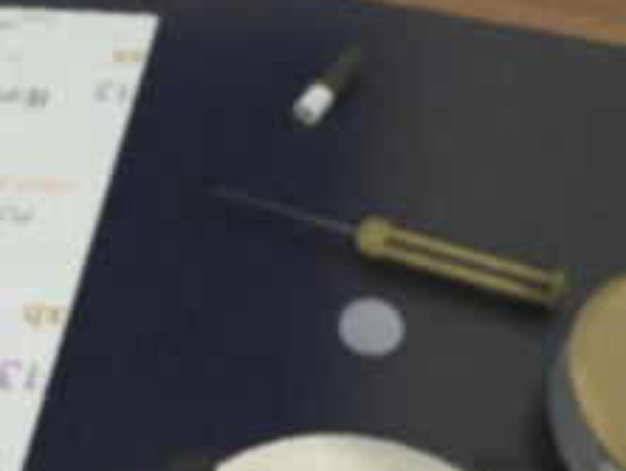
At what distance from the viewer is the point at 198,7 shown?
41.5 centimetres

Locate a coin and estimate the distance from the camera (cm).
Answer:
[370, 328], 30.7 cm

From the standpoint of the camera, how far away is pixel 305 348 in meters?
0.304

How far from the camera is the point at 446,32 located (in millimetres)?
407

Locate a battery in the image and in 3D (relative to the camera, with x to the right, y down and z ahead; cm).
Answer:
[331, 86], at (0.7, -6.4, 36.9)

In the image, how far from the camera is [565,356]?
10.87 inches

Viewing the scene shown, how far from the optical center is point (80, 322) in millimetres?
306

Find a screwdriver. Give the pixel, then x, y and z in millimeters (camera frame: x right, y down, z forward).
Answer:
(432, 255), at (42, 6, 313)

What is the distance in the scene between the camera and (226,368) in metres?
0.298
